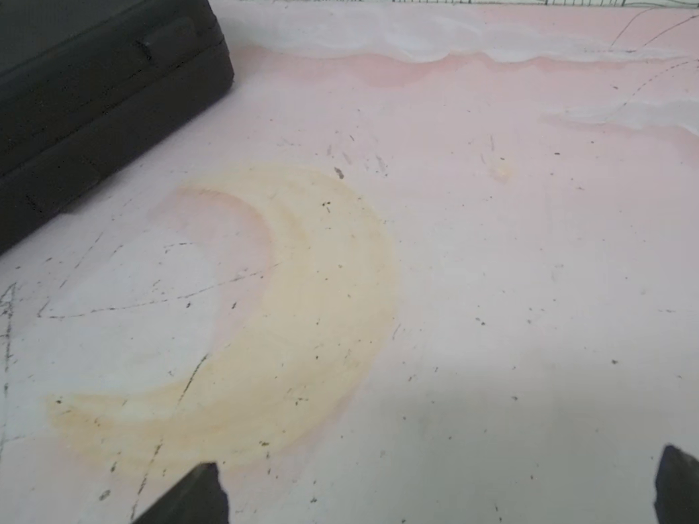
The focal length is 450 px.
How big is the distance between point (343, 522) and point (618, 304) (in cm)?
13.6

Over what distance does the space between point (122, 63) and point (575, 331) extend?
24.7 cm

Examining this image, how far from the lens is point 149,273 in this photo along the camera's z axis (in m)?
0.232

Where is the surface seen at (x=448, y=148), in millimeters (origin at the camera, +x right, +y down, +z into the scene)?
(58, -61, 252)

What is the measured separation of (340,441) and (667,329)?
0.461 ft

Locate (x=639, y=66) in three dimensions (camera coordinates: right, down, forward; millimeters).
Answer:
(200, -126, 271)

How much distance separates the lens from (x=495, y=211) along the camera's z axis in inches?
8.72

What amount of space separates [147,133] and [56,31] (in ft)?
0.184

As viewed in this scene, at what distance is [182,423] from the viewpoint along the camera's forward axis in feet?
0.620

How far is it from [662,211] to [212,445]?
0.225 meters

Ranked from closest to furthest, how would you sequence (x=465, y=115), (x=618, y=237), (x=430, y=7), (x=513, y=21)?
(x=618, y=237)
(x=465, y=115)
(x=513, y=21)
(x=430, y=7)

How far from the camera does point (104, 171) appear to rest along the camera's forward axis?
0.264m

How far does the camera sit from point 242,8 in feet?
1.211

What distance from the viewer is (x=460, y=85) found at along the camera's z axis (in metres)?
0.284

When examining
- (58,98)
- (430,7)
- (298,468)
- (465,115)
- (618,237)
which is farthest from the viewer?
(430,7)

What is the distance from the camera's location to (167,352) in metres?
0.207

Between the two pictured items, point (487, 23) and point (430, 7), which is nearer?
point (487, 23)

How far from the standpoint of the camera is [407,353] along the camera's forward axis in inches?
7.39

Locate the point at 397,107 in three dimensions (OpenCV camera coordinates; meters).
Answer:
(0.032, -0.091, 0.279)

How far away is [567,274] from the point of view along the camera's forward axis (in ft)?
0.637

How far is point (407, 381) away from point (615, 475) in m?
0.081

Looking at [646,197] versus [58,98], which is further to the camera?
[58,98]
